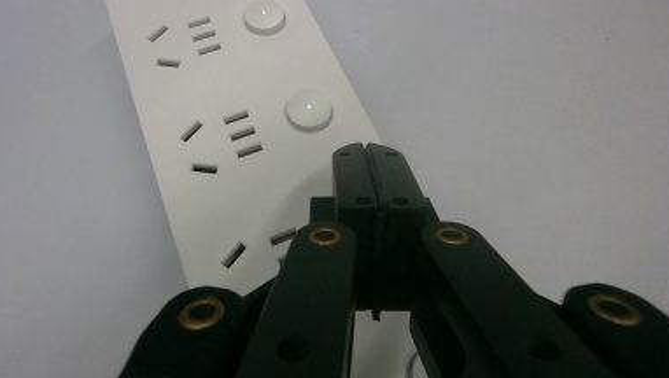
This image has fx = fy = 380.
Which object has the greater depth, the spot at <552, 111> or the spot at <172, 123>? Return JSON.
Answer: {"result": "spot at <552, 111>"}
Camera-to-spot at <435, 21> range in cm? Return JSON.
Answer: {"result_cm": 18.0}
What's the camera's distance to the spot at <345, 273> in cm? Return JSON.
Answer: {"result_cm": 6.6}
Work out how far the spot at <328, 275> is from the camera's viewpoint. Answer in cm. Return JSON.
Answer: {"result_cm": 6.6}
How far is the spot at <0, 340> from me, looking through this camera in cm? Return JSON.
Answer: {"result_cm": 12.2}
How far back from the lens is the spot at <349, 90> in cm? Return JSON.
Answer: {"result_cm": 12.9}
